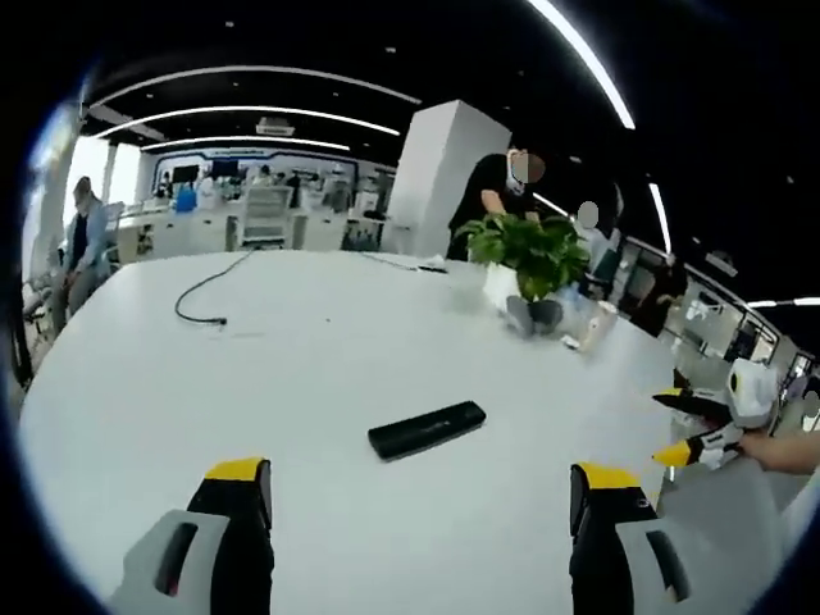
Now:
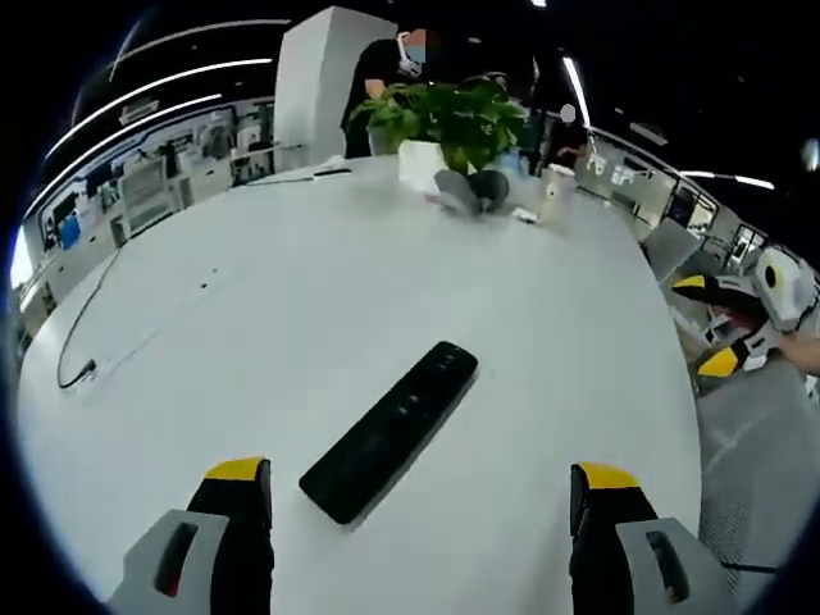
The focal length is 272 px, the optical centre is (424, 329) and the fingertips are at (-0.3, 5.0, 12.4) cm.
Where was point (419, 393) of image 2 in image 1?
[450, 421]
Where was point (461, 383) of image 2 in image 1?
[471, 424]
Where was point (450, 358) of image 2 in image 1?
[470, 410]
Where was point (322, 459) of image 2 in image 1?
[386, 426]
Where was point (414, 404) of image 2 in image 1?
[444, 425]
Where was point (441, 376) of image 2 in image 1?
[462, 417]
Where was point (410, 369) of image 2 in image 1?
[446, 407]
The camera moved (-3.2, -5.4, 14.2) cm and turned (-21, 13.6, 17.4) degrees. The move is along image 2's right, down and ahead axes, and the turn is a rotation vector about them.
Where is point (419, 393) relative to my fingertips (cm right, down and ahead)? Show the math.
Match in image 1: (450, 421)
Lens distortion: small
With the camera's turn undone = (450, 421) rotated by (21, -13.6, -17.4) degrees = (396, 317)
Parallax in y = 317 − 393 = -76 px
Pixels from centre = 317 − 329 = -12 px
Depth = (focal length × move down − pixels from centre × move ahead) ÷ parallax = (272 × (-5.4) − (-12) × 14.2) ÷ (-76) = (-1468.8 − (-170.4)) ÷ (-76) = -1298.4 ÷ (-76) = 17.1 cm
Right of the camera = (x − centre x) × depth ÷ focal length = (419 − 424) × 17.1 ÷ 272 = -0.3 cm
Down from the camera = (y − centre y) × depth ÷ focal length = (393 − 329) × 17.1 ÷ 272 = 4.0 cm
From the fingertips = (right, down, depth) − fingertips = (-0.3, 4.0, 17.1) − (-0.3, 5.0, 12.4) = (0.0, -1.0, 4.7) cm
If I closed now, would that point be between the fingertips? no
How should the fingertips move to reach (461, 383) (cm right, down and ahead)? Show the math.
Match in image 1: (471, 424)
Lens distortion: too large to triangulate
Estimated depth ≈ 19.4 cm
Right of the camera ≈ 2.7 cm
Down from the camera ≈ 4.0 cm
From the fingertips = (right, down, depth) − fingertips = (2.7, 4.0, 19.4) − (-0.3, 5.0, 12.4) = (3.0, -1.0, 7.0) cm
If I closed now, would that point be between the fingertips? no
